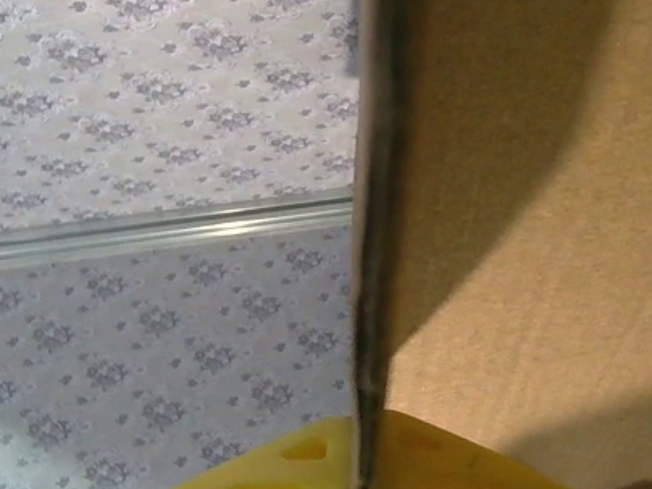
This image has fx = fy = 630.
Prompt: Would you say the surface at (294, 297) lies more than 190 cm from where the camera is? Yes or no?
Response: No

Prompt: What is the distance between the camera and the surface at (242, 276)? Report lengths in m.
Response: 0.847

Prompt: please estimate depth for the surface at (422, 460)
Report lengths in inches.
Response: 3.0

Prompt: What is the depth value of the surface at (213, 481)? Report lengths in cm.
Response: 7.4

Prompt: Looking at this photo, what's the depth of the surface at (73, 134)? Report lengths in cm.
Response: 67.8

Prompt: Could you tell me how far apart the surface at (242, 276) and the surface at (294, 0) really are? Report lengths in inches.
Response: 15.7

